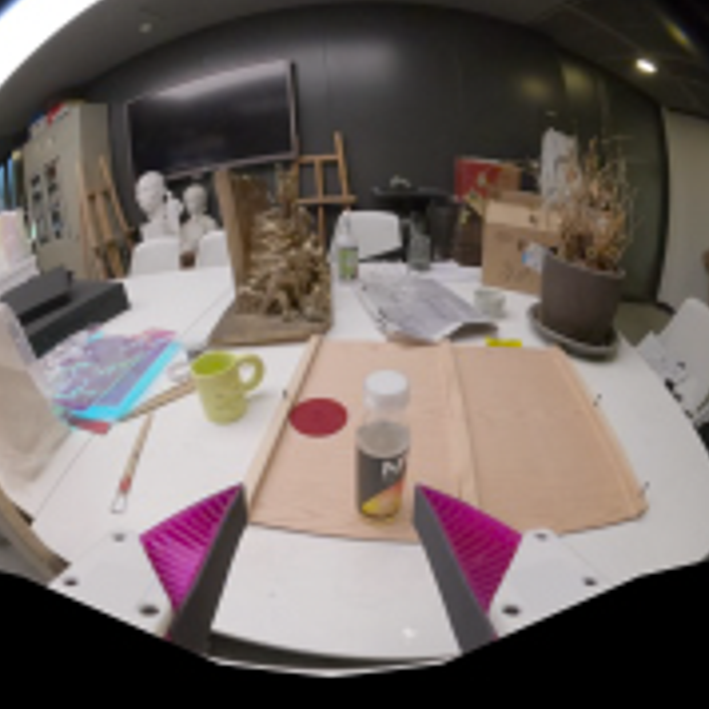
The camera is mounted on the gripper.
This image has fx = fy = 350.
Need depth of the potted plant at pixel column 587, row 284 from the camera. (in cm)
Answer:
61.0 cm
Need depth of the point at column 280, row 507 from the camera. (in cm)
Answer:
39.3 cm
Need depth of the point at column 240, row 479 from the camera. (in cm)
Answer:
43.2 cm
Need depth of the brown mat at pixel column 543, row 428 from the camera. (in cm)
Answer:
49.3 cm
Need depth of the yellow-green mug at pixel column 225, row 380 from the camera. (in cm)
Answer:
50.1 cm
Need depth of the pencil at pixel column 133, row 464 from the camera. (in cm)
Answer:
43.4 cm
